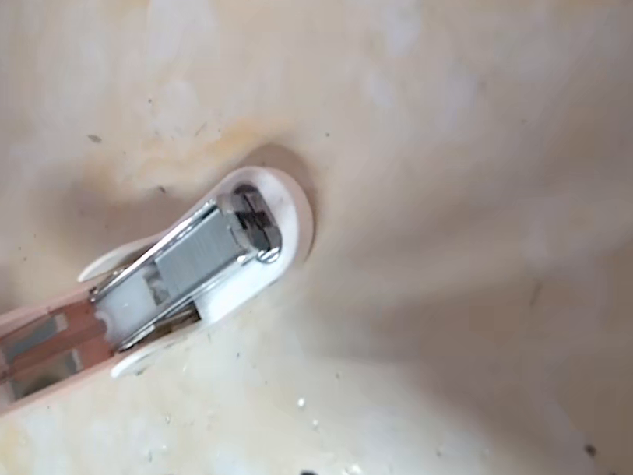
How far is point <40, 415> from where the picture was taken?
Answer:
18.6 centimetres
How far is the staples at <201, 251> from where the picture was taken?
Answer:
12.5 centimetres
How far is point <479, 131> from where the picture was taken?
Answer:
10.9 centimetres
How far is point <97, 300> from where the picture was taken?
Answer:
13.5 centimetres
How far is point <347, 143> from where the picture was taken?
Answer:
12.2 centimetres
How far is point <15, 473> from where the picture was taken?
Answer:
19.6 centimetres
